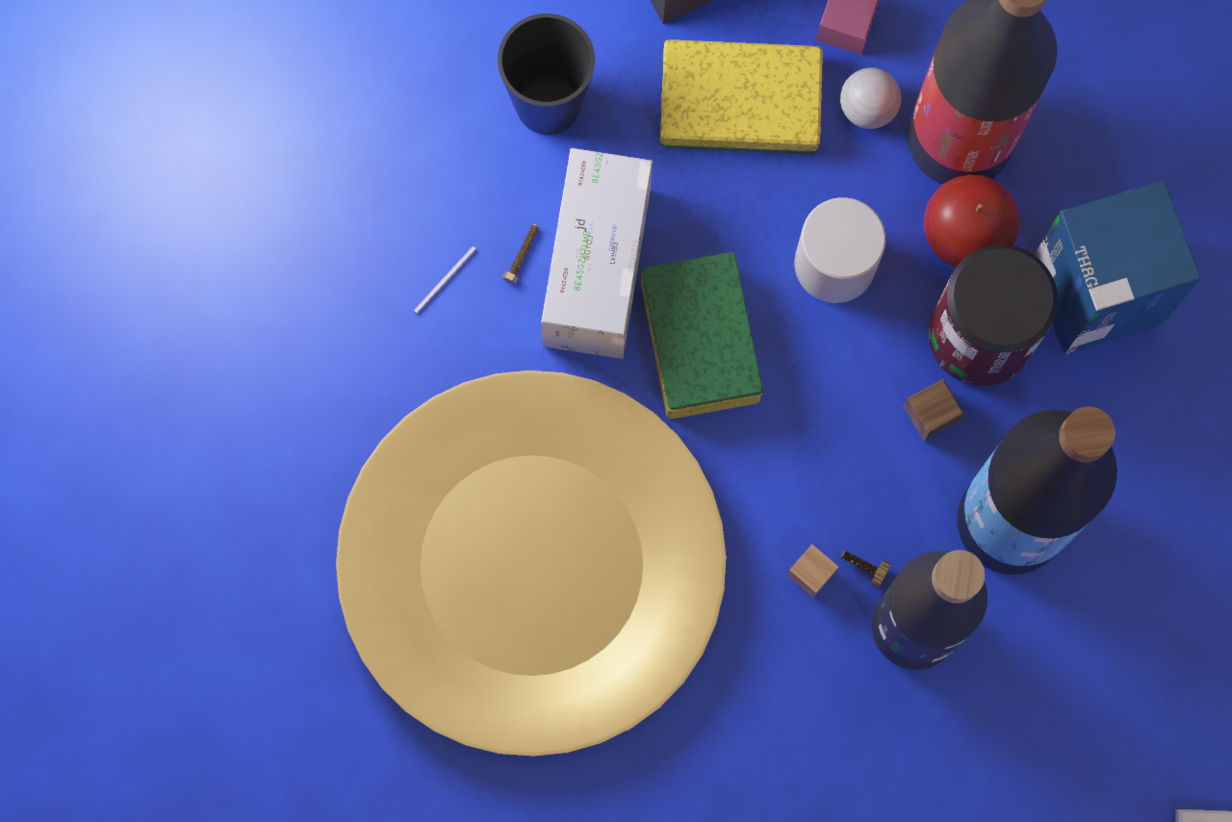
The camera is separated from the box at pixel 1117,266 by 5.9 feet.
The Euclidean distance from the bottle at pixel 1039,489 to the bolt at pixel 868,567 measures 0.7 feet.
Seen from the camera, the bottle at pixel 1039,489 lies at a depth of 5.5 feet.
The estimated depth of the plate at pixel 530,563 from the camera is 6.2 feet.
